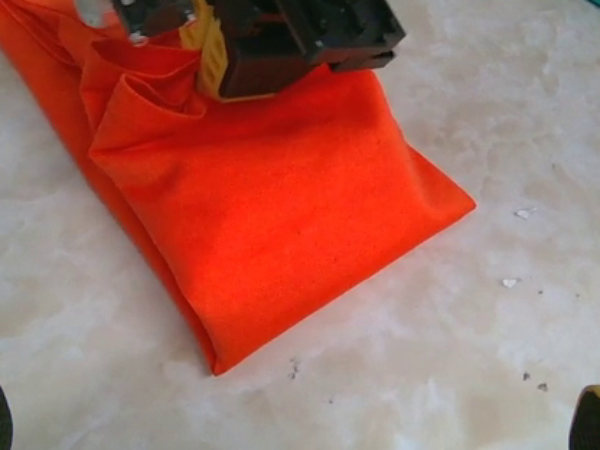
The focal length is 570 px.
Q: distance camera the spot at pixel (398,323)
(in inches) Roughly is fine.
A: Somewhere near 11 inches.
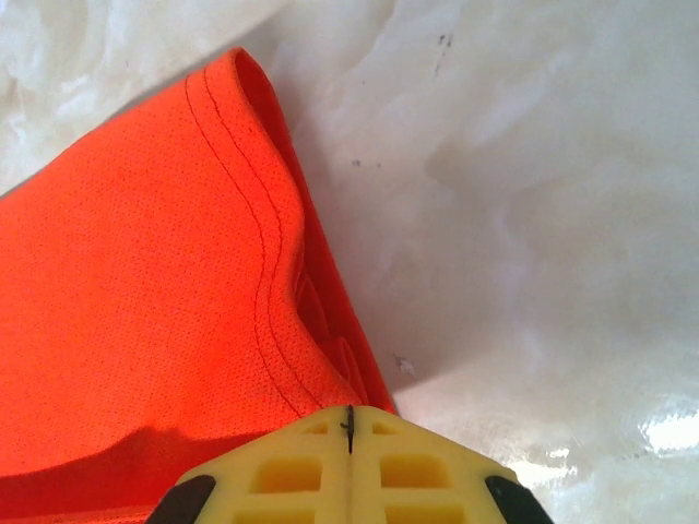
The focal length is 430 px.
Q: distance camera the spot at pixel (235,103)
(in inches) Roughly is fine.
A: Somewhere near 5 inches.
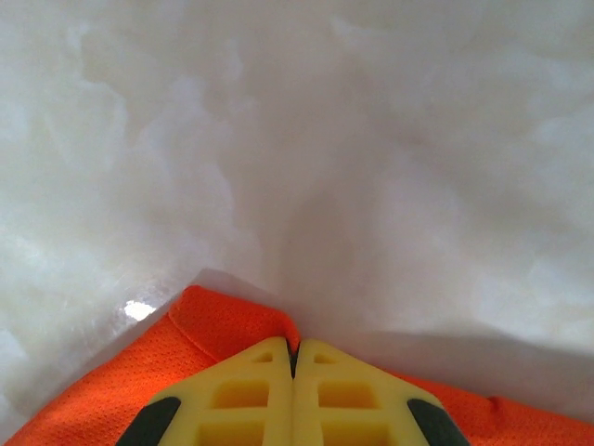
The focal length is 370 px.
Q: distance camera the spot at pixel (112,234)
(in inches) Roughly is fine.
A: Somewhere near 4 inches.
